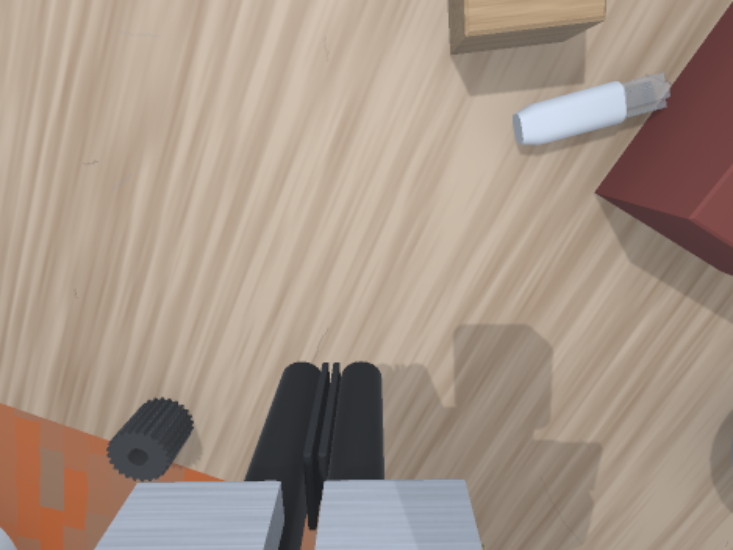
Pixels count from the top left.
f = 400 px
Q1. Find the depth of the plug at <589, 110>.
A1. 5.2 inches

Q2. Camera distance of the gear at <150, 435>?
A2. 6.9 inches

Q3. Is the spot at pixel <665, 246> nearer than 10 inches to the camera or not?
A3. Yes

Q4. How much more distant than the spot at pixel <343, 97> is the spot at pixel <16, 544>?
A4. 3.5 inches

